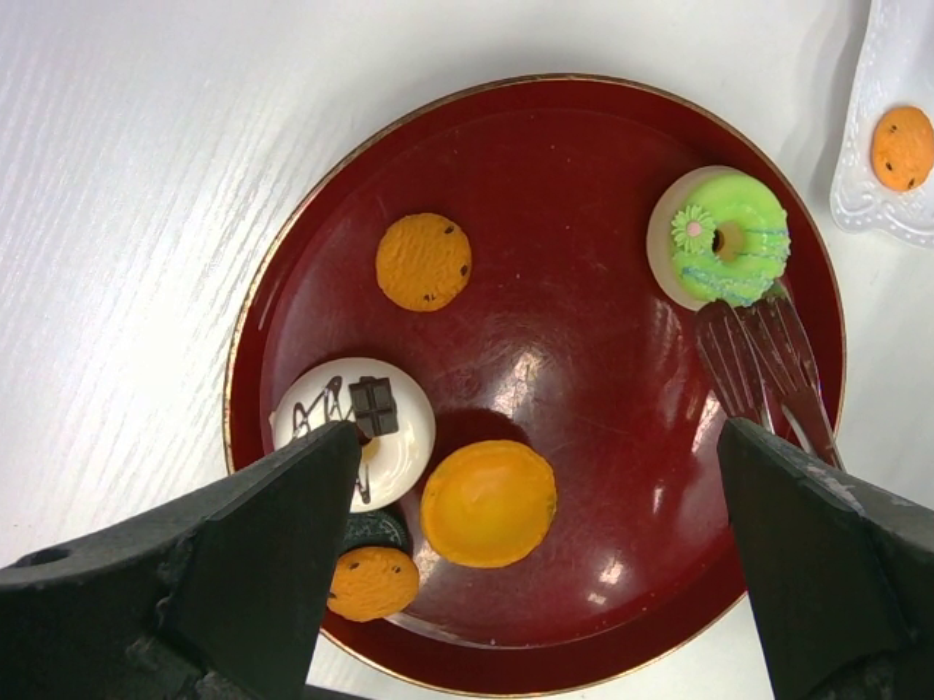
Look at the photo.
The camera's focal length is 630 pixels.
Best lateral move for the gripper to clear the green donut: left.
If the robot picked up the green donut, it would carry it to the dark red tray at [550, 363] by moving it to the left in the frame.
